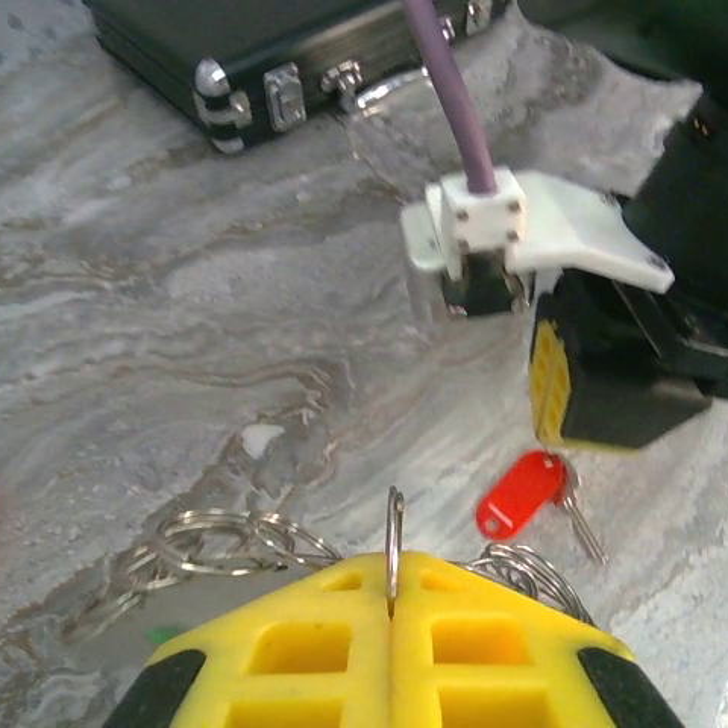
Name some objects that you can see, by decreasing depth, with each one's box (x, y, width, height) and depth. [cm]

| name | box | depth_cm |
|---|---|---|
| black briefcase | [83, 0, 427, 153] | 38.3 |
| silver key | [557, 458, 51, 106] | 28.3 |
| red key tag | [476, 450, 90, 90] | 27.8 |

